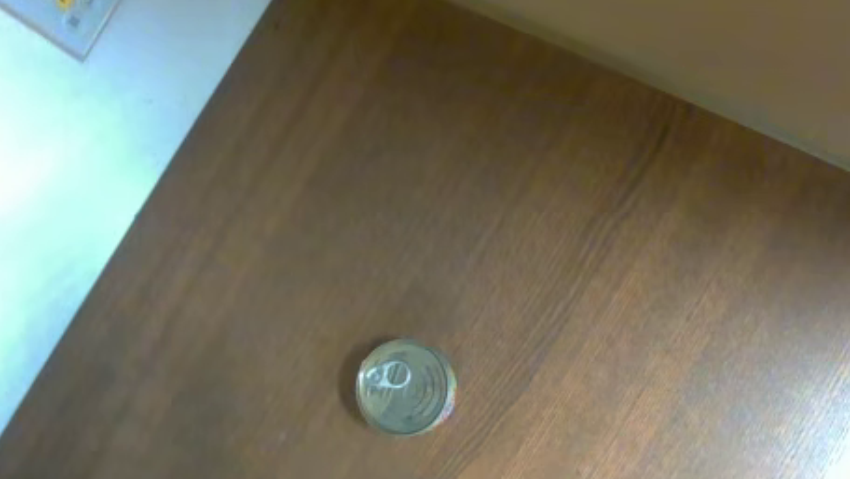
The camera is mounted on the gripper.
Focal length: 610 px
Width of the can seen at (405,384) greater than 0.038 m? Yes.
